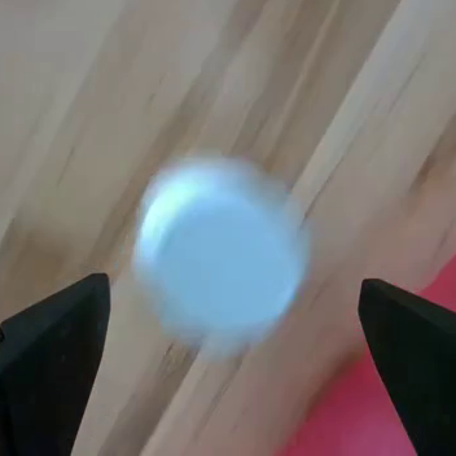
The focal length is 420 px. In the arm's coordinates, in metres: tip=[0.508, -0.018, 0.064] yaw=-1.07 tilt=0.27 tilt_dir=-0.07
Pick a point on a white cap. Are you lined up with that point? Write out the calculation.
White cap: pixel (220, 263)
Going straight down, the gripper lands at: (242, 300)
Error right in the image ~ -0.008 m
Error up in the image ~ 0.013 m
Image right, in the arm's axes = (cos(yaw), sin(yaw)) = (cos(-1.07), sin(-1.07)) = (0.480, -0.877)
Image up, in the arm's axes = (-sin(yaw), cos(yaw)) = (0.877, 0.480)
Move = error right * image right + error up * image up = -0.008 * (0.480, -0.877) + 0.013 * (0.877, 0.480) = (0.008, 0.013) m
Goal = tip + move = (0.508, -0.018) + (0.008, 0.013) = (0.516, -0.005) m
Length of the move = sqrt(0.008**2 + 0.013**2) = 0.015 m
Lined up (within 0.02 m)? 0.015 < 0.02, so yes
